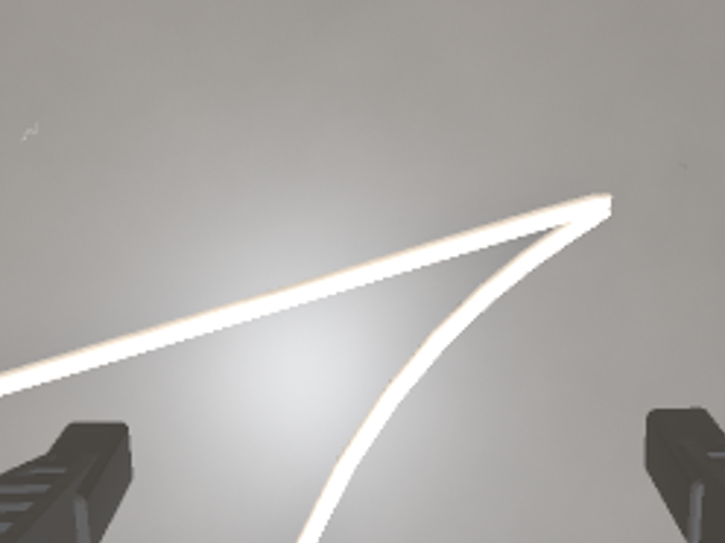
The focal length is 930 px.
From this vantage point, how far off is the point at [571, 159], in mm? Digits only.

277

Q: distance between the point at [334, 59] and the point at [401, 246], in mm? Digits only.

59

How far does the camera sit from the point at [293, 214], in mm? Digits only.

272

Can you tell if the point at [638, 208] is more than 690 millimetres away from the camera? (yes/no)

no

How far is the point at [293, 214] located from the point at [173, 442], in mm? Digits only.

80

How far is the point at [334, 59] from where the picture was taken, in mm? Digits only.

259

